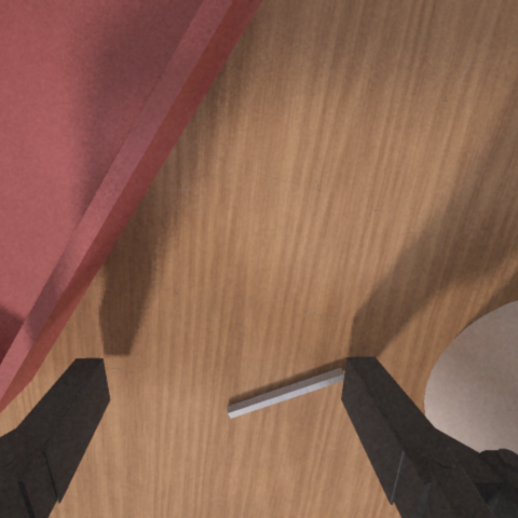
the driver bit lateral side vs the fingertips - right
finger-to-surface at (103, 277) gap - 0.059 m
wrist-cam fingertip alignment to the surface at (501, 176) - 0.090 m to the right, 0.072 m up
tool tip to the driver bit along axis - 0.006 m
